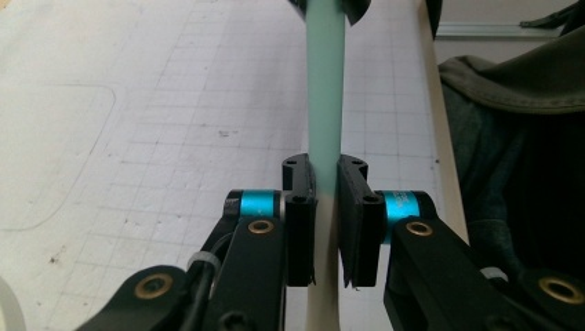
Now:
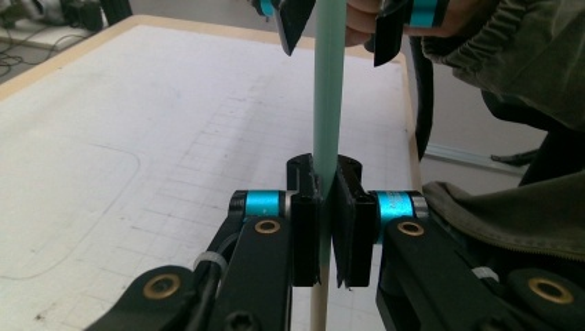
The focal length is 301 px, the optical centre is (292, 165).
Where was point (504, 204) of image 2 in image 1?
[538, 64]
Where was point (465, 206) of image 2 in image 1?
[490, 77]
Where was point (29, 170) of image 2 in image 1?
[4, 124]
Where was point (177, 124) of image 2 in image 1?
[146, 44]
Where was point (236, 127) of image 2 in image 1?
[212, 33]
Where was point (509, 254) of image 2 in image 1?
[544, 120]
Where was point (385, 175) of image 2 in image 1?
[391, 54]
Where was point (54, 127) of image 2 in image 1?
[16, 74]
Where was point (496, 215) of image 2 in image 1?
[527, 80]
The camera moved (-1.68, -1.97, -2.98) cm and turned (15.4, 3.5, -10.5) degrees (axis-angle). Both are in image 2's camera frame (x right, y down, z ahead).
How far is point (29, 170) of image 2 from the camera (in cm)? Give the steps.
Same point in image 1: (4, 124)
Lens distortion: small
Corrected for the turn = (4, 124) rotated by (-15.4, -3.5, 10.5) degrees = (-20, 149)
Shift in x = -20 - 29 = -49 px
Pixels from centre = -20 - 292 = -312 px
Depth = (focal length * move right - pixels from centre * move ahead) / shift = (301 * (-1.68) - (-312) * (-2.98)) / (-49) = (-505.68 - 929.76) / (-49) = -1435.44 / (-49) = 29.3 cm
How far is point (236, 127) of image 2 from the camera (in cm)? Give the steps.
Same point in image 1: (212, 33)
Lens distortion: small
Corrected for the turn = (212, 33) rotated by (-15.4, -3.5, 10.5) degrees = (216, 107)
Shift in x = 216 - 236 = -20 px
Pixels from centre = 216 - 292 = -76 px
Depth = (focal length * move right - pixels from centre * move ahead) / shift = (301 * (-1.68) - (-76) * (-2.98)) / (-20) = (-505.68 - 226.48) / (-20) = -732.16 / (-20) = 36.6 cm
